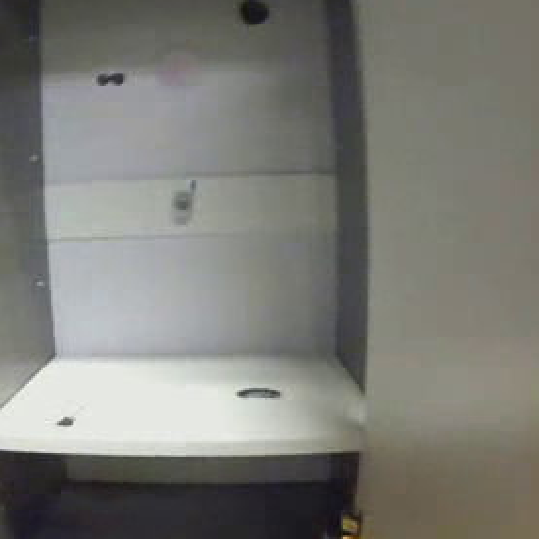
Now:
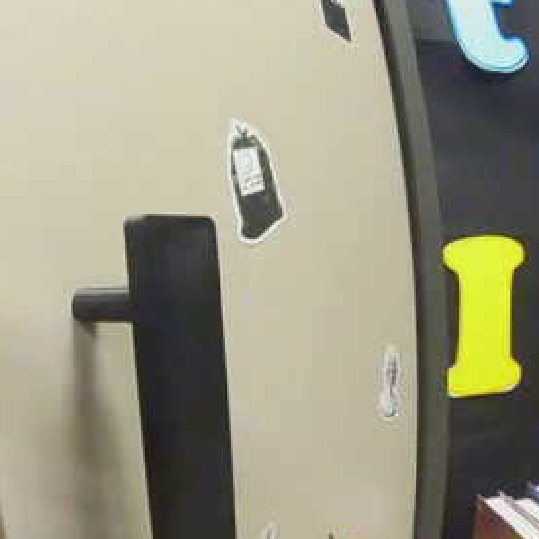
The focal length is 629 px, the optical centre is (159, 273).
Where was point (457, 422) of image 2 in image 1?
hidden
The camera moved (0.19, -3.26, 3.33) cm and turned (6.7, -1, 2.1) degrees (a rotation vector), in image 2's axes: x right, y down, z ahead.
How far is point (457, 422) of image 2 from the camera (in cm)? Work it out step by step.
Same point in image 1: hidden, so can't triangulate
Depth ~ 95.5 cm
